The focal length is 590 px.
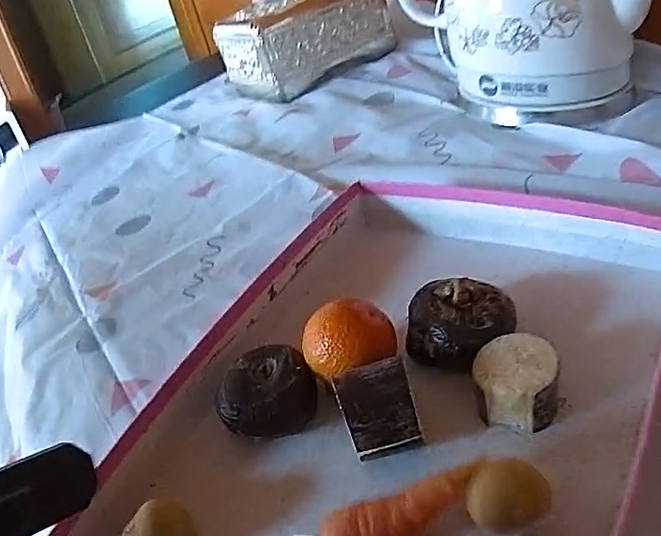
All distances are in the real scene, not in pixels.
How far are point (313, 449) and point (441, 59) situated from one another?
0.475 metres

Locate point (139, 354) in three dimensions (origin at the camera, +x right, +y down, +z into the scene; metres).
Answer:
(-0.108, 0.045, 0.317)

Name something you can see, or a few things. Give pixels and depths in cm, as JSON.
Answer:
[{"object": "silver tissue box", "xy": [306, 41], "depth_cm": 59.2}, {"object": "white electric kettle", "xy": [540, 8], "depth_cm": 36.9}, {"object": "carrot", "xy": [397, 519], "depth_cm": 17.9}, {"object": "pink-rimmed tray", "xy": [579, 266], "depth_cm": 27.4}]

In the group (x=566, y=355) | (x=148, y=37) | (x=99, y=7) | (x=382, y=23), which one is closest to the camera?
(x=566, y=355)

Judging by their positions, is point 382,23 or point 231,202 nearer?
point 231,202

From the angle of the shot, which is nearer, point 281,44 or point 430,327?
point 430,327

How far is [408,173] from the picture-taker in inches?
15.44

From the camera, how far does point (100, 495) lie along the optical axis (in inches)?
8.36

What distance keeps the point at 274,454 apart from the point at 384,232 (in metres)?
0.154

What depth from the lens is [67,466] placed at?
0.462 ft

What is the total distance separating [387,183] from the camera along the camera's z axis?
0.338m

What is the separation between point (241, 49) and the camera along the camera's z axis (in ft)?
1.970

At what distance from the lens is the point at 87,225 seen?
498 millimetres

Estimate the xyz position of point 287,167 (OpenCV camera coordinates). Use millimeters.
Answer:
(-35, -80, 462)

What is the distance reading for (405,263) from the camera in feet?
1.024

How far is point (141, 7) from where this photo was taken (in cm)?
393.4

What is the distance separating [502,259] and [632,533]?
0.528 ft

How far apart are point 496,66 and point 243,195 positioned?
0.692 ft
